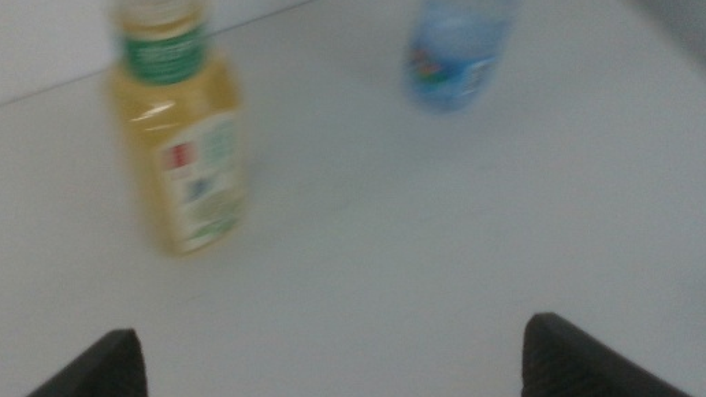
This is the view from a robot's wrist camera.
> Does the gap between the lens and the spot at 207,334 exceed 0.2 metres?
yes
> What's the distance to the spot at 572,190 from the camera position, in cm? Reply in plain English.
From the viewpoint of this photo, the spot at 572,190 is 47.1 centimetres away.
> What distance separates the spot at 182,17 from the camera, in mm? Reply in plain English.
The spot at 182,17 lies at roughly 274 millimetres from the camera.
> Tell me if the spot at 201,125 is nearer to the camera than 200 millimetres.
no
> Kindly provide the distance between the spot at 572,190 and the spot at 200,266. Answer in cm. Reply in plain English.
Between the spot at 572,190 and the spot at 200,266, the distance is 27.6 centimetres.
